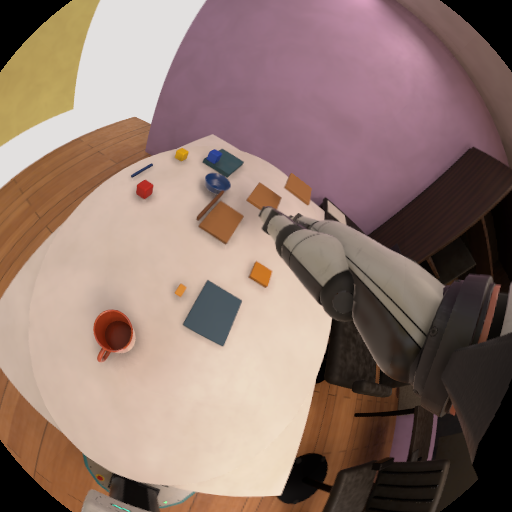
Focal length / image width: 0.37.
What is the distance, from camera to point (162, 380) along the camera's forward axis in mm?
354

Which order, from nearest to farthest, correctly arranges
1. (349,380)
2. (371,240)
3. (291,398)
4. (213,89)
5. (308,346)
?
(371,240)
(291,398)
(308,346)
(349,380)
(213,89)

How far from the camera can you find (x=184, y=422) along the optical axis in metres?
0.32

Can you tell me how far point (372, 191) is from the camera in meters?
1.42

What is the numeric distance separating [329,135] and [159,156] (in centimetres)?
125.9

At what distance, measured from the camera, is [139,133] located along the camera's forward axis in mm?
1883

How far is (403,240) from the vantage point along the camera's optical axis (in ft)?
4.01

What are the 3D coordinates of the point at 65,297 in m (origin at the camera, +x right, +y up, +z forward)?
(-0.495, -0.108, 0.307)

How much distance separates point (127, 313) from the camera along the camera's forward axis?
1.292 feet

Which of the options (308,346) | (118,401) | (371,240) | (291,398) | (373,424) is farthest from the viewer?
(373,424)

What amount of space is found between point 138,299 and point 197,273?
0.649 ft

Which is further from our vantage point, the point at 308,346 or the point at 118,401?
the point at 308,346

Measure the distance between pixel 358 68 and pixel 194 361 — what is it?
6.269 ft

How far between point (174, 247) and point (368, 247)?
0.57 metres

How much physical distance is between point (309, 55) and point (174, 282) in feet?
5.59

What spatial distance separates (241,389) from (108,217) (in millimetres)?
664

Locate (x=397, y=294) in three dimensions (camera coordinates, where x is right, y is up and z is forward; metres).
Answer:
(0.060, -0.016, 0.064)

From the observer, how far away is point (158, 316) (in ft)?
1.43

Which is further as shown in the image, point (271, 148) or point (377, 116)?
point (271, 148)

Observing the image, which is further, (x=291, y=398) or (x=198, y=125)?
(x=198, y=125)

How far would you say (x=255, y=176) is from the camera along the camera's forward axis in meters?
1.04

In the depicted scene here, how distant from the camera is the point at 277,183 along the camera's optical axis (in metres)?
1.14

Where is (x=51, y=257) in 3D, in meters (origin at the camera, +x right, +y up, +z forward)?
(-0.587, -0.004, 0.316)
